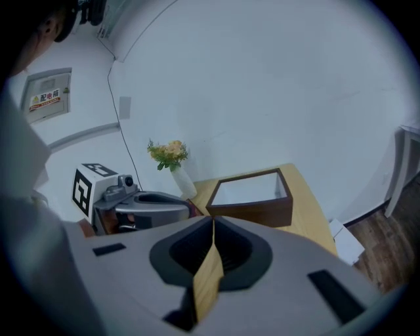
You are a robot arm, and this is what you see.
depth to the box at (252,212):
19.4 cm
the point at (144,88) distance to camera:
53.0 cm
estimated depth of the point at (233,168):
50.9 cm
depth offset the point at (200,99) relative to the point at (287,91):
15.8 cm
